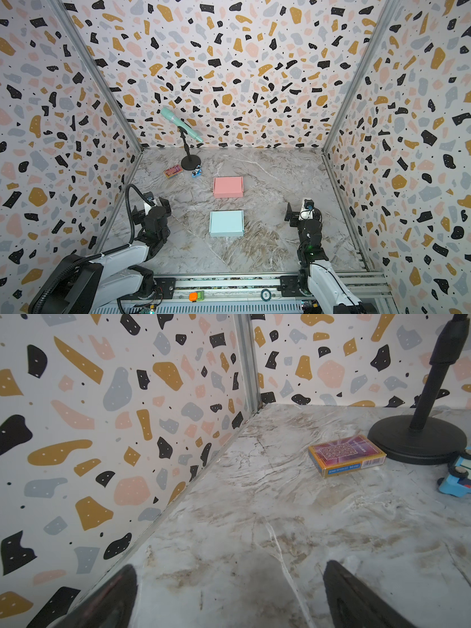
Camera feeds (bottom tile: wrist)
- Fingertips: closer than 10 cm to the card pack located at (x=346, y=456)?
- No
